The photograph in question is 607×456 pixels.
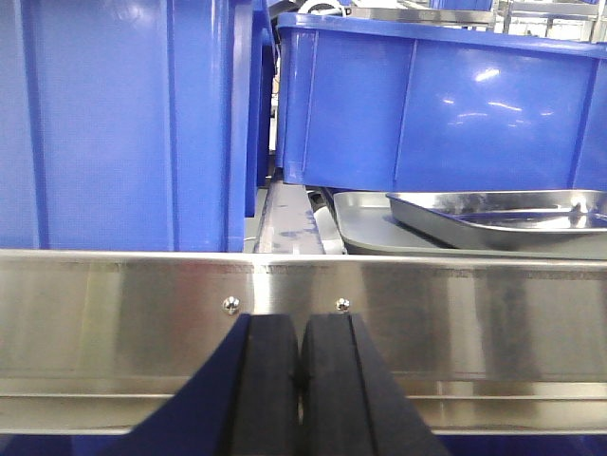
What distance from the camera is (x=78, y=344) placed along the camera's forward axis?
0.236m

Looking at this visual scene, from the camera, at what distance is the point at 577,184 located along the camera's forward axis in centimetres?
53.4

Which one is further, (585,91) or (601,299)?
(585,91)

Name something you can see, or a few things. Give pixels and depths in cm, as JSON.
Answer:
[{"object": "steel shelf rail", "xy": [474, 314], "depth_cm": 24.7}]

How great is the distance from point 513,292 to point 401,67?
1.026ft

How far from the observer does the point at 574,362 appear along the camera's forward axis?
250mm

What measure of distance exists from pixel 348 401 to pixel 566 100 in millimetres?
547

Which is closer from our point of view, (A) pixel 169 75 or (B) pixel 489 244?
(A) pixel 169 75

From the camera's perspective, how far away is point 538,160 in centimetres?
53.6

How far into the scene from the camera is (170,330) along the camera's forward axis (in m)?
0.239

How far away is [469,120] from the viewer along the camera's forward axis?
1.686ft

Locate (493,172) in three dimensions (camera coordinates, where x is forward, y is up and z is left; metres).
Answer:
(0.537, 0.040, -0.229)

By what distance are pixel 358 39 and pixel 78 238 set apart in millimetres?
350

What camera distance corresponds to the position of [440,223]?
1.173 ft

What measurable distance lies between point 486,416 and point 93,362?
0.683 ft

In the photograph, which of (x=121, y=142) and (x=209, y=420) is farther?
(x=121, y=142)

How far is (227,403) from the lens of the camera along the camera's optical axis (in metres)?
0.077

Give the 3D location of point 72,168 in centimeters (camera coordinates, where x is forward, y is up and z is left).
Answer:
(25.5, 2.1, 11.9)
